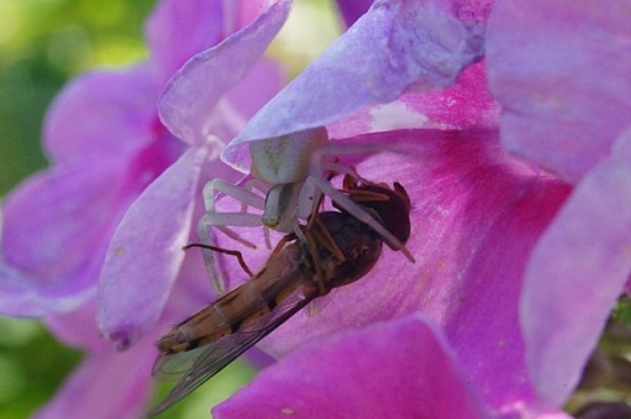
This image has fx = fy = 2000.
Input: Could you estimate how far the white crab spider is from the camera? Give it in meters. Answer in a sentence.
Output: The depth is 0.072 meters.
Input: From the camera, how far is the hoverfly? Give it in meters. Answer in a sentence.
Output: The hoverfly sits about 0.072 meters away.
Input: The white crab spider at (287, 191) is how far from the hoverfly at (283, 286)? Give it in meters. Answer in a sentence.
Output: The distance is about 0.003 meters.
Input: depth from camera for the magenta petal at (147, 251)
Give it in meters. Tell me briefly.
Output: About 0.073 meters.
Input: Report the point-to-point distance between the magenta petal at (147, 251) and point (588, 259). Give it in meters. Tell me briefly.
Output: About 0.019 meters.
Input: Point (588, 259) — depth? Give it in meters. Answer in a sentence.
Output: It's 0.060 meters away.
